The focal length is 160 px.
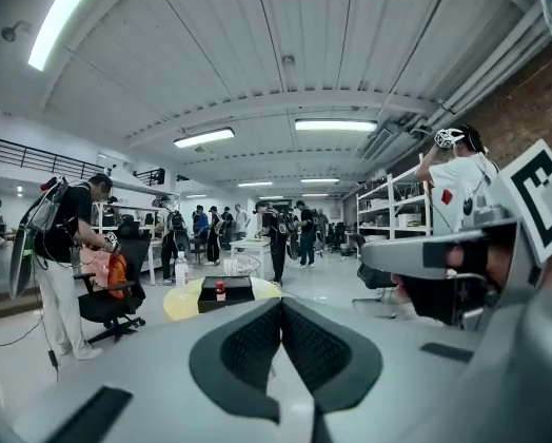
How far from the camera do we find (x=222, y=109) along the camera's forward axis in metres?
2.026

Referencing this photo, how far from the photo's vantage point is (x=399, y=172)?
3.082 m

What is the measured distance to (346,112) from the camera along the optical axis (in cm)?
215.2

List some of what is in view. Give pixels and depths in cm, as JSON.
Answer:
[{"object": "distant box", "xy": [225, 292], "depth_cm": 70.8}]

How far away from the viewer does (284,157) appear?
3840 mm

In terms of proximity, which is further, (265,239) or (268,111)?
(265,239)

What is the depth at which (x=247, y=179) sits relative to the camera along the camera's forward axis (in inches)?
199.08

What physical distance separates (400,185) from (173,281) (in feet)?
15.395

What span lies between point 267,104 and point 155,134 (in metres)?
2.103

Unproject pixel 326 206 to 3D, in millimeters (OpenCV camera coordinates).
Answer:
(1681, -516, 5162)

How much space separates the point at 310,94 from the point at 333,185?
3.407m

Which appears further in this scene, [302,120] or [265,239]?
[265,239]

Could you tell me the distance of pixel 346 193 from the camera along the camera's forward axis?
4923mm

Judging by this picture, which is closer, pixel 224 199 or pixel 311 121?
pixel 311 121

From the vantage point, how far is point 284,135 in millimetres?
3023

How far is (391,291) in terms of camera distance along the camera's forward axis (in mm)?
2007

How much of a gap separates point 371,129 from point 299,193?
10.677 feet

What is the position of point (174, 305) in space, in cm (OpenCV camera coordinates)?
(-46.5, 38.1, 60.8)
